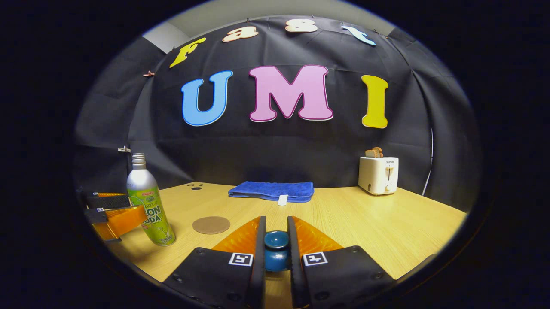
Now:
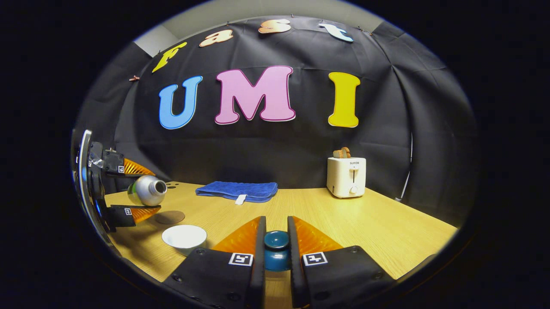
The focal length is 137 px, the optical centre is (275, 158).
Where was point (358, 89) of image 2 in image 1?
[386, 91]
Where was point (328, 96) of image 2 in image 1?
[362, 97]
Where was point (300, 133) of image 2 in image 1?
[335, 132]
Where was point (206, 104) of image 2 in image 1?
[237, 100]
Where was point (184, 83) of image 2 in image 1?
[211, 78]
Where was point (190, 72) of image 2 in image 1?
[216, 66]
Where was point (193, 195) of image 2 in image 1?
[226, 196]
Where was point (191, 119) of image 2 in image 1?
[222, 116]
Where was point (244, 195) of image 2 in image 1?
[285, 196]
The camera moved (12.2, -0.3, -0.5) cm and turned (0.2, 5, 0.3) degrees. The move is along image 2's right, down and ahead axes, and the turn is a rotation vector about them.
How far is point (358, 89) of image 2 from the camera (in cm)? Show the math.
In image 1: (386, 91)
Lens distortion: too large to triangulate
Depth by eye ≈ 50.0 cm
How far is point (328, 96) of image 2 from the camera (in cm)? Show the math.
In image 1: (362, 97)
Lens distortion: too large to triangulate
Depth by eye ≈ 54.4 cm
